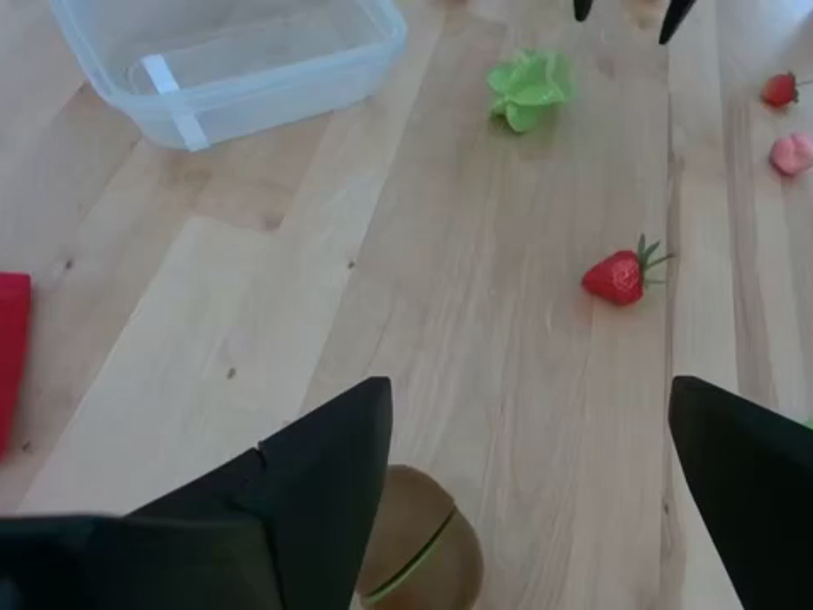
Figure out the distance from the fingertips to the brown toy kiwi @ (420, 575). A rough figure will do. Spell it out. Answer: Thirteen centimetres.
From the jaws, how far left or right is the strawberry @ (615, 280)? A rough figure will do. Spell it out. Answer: Right six centimetres.
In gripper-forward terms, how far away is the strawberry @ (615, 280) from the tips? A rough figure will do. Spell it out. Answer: Twenty centimetres.
